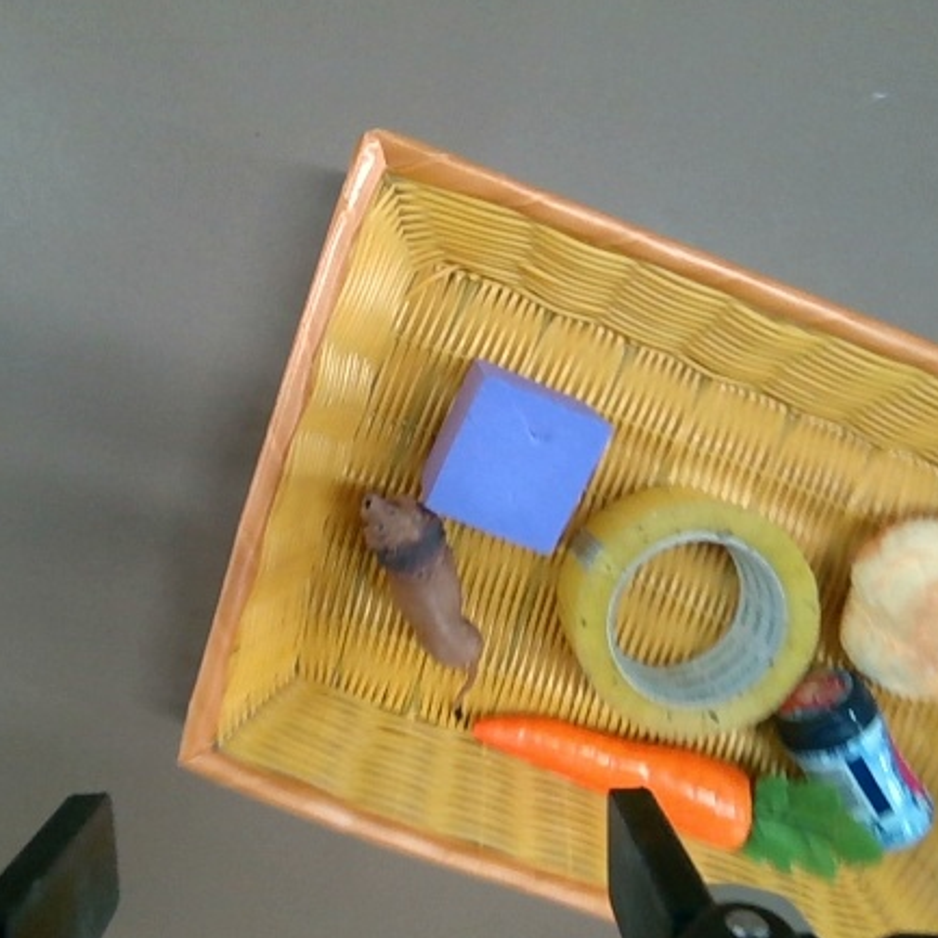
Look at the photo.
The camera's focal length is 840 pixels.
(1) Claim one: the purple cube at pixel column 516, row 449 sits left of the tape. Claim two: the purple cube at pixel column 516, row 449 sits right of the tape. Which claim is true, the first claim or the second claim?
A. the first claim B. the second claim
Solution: A.
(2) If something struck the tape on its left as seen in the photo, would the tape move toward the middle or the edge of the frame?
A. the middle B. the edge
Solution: B.
